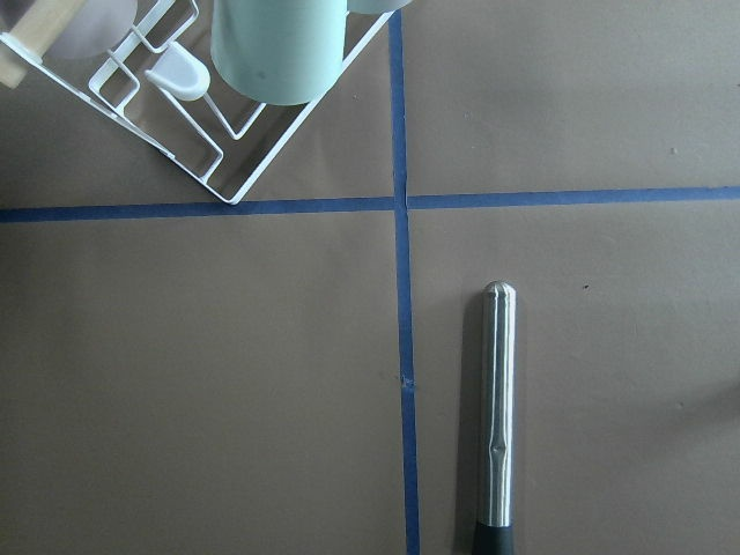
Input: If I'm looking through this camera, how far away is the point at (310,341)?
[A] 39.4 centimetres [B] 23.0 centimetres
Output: [A] 39.4 centimetres
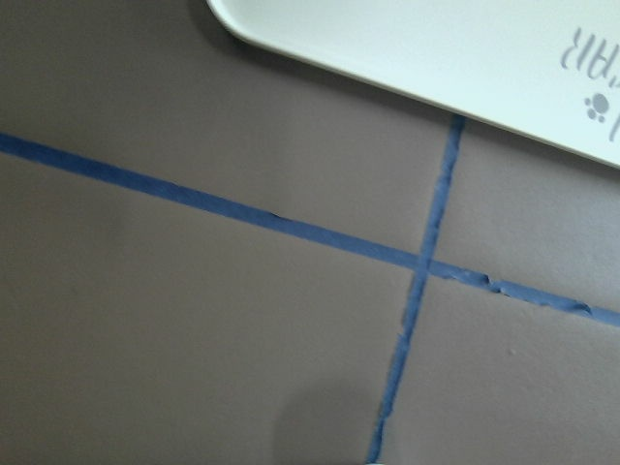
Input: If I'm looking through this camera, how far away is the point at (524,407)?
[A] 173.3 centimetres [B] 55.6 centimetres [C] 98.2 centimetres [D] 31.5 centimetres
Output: [D] 31.5 centimetres
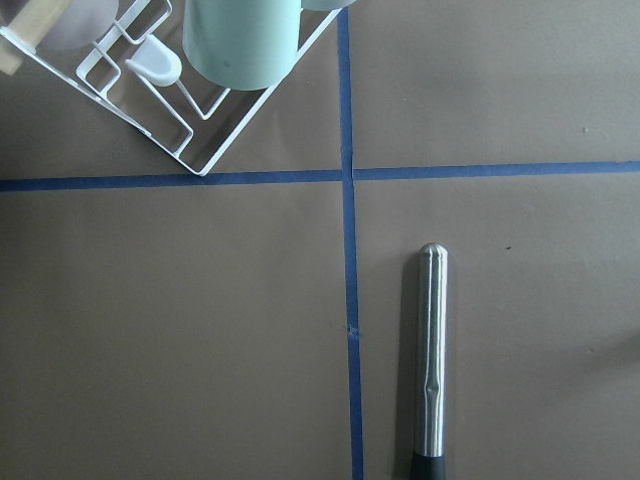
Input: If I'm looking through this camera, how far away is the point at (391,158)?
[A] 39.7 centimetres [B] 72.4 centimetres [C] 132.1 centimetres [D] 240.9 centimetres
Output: [A] 39.7 centimetres
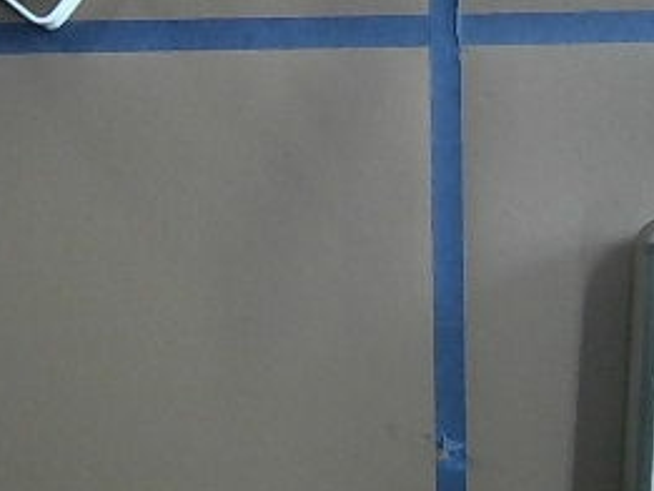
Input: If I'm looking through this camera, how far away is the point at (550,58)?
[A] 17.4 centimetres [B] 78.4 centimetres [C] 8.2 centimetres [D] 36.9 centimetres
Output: [D] 36.9 centimetres
